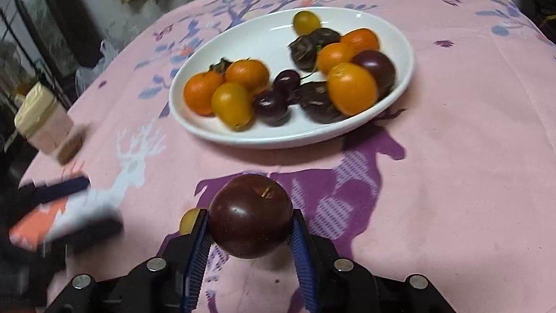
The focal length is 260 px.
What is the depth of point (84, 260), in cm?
19.8
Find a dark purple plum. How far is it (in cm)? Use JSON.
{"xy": [249, 220], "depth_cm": 10.6}
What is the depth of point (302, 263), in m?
0.091
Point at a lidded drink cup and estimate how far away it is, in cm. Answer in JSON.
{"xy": [44, 122], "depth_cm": 28.6}
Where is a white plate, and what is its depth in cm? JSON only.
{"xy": [261, 34], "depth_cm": 33.2}
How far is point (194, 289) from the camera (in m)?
0.078
